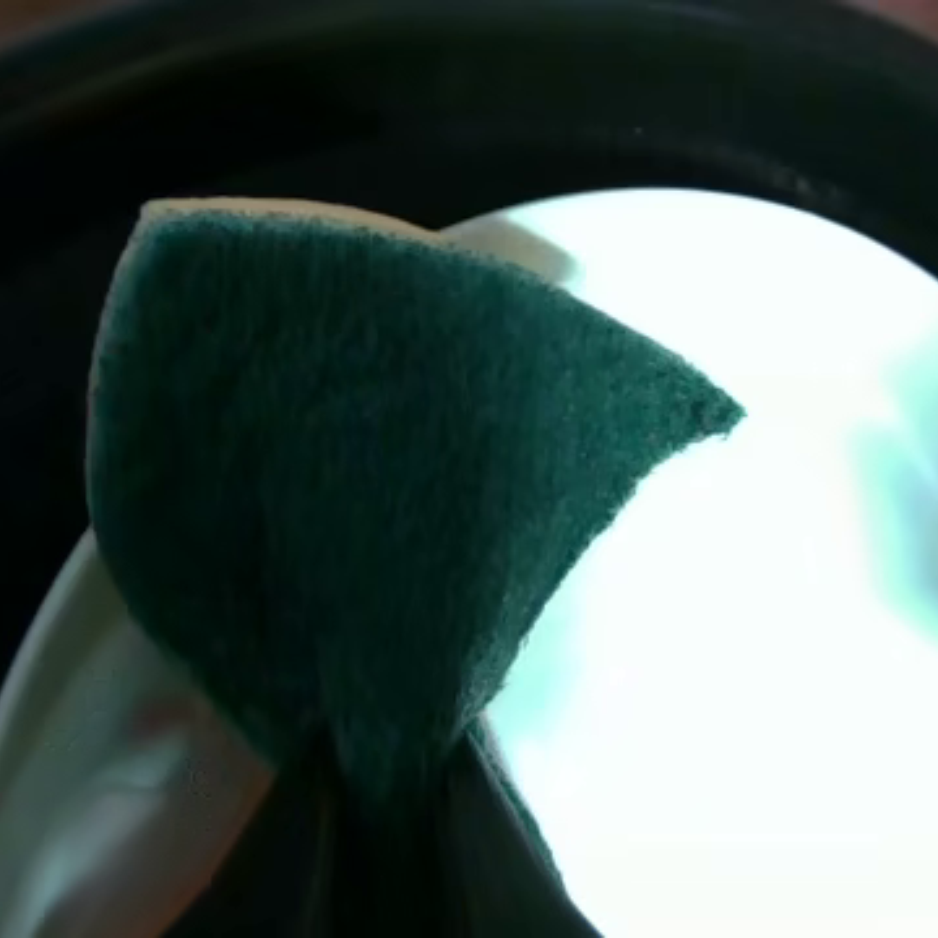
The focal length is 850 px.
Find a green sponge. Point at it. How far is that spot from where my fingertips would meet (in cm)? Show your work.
Where the fingertips would meet: pixel (376, 769), depth ≈ 9.5 cm
Green sponge: pixel (386, 420), depth ≈ 8.5 cm
Ahead = object depth − fingertip depth = 8.5 − 9.5 = -1.0 cm
Right of the fingertips ≈ 0.1 cm
Down from the fingertips ≈ -3.9 cm
Straight-line distance = √(ahead² + right² + down²) = √((-1.0)² + 0.1² + (-3.9)²) = 4.0 cm
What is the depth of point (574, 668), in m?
0.125
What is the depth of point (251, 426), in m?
0.088
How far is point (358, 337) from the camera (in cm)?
8.6
